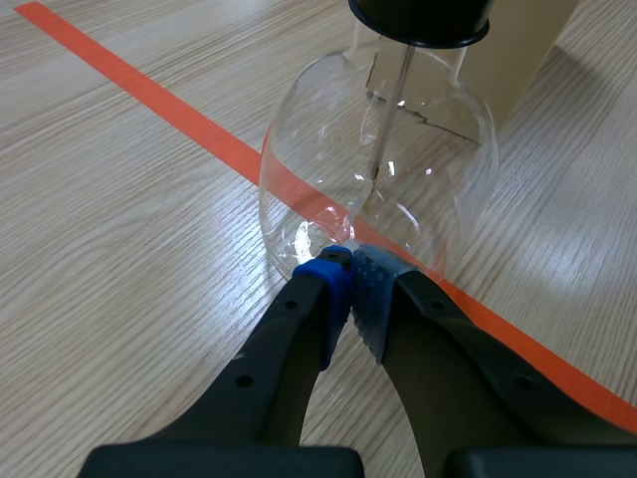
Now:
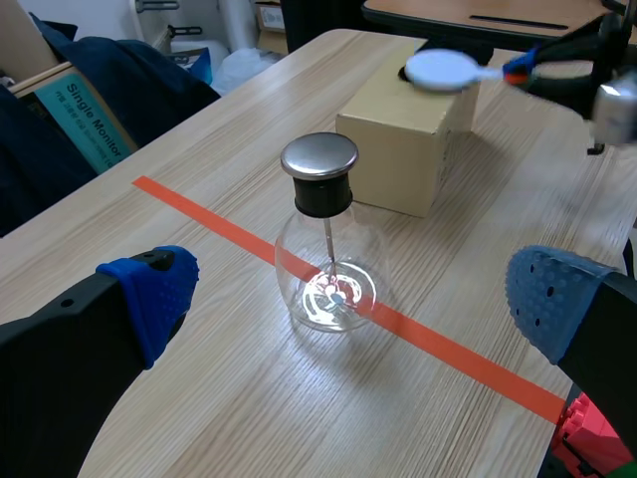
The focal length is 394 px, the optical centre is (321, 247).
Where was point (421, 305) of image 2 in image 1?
[495, 281]
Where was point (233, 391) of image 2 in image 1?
[141, 404]
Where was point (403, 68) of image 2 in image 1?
out of view
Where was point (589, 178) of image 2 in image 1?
out of view
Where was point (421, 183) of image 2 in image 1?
[516, 79]
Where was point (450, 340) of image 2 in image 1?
[548, 349]
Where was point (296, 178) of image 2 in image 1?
out of view
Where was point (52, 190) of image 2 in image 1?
out of view
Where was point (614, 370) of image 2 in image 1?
on the gripper
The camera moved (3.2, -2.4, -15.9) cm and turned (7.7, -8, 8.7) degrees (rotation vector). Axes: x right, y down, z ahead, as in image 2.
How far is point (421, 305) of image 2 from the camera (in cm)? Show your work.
Match in image 1: (495, 281)
Lens distortion: small
Without the rotation = (495, 281) rotated by (-7.7, 8, -8.7) degrees = (577, 306)
Parallax in x = 577 - 421 = 156 px
Pixels from centre = 577 - 321 = 256 px
Depth = (focal length * move right - pixels from centre * move ahead) / parallax = (394 * 3.2 - 256 * (-15.9)) / 156 = (1260.8 - (-4070.4)) / 156 = 5331.2 / 156 = 34.2 cm
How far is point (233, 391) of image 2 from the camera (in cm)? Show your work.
Match in image 1: (141, 404)
Lens distortion: small
Without the rotation = (141, 404) rotated by (-7.7, 8, -8.7) degrees = (224, 482)
Parallax in y = 482 - 391 = 91 px
Pixels from centre = 482 - 247 = 235 px
Depth = (focal length * move down - pixels from centre * move ahead) / parallax = (394 * (-2.4) - 235 * (-15.9)) / 91 = (-945.6 - (-3736.5)) / 91 = 2790.9 / 91 = 30.7 cm
